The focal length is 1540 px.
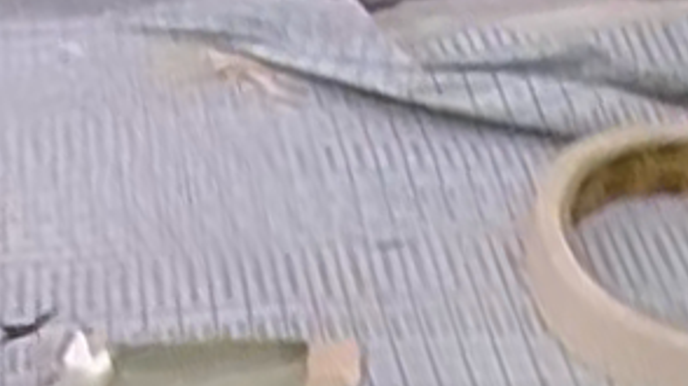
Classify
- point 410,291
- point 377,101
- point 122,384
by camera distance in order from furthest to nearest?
point 377,101 > point 410,291 > point 122,384

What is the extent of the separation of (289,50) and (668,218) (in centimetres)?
11.8

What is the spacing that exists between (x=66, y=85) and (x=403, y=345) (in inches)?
5.45

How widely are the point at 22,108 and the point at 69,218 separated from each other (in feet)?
0.160

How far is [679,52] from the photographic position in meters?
0.440

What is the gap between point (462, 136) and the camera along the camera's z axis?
42.6 centimetres

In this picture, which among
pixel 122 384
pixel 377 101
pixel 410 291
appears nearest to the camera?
pixel 122 384

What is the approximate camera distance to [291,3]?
0.446m

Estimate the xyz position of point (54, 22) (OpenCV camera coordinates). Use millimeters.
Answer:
(-83, -49, 450)

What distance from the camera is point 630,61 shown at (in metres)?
0.433

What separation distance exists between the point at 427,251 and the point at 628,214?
0.059 meters

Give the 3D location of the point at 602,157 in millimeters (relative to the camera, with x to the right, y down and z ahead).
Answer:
(67, -9, 395)

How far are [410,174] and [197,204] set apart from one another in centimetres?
5.8

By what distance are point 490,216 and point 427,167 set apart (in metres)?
0.023

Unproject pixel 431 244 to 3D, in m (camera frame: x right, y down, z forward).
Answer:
(0.023, 0.013, 0.394)

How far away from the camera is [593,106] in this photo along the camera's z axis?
0.420m

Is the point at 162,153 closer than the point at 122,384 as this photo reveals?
No

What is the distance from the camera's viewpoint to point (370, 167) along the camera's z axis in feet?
1.364

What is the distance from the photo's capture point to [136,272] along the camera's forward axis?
0.382 m

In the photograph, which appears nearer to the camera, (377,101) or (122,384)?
(122,384)

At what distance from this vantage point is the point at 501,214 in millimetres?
409

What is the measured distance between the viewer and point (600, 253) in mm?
406
